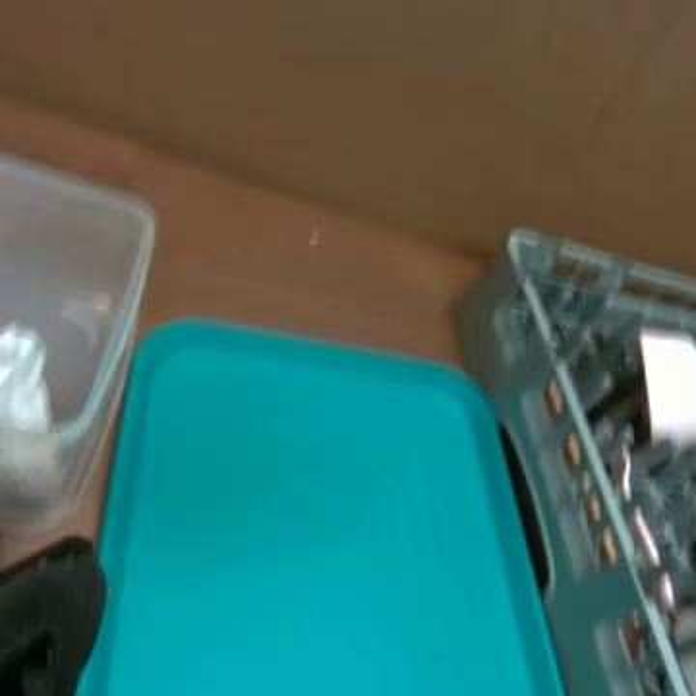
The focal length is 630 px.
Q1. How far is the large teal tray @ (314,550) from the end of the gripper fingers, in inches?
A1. approximately 14 in

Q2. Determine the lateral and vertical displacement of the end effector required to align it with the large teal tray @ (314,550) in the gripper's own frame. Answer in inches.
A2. 2 in left / 9 in down

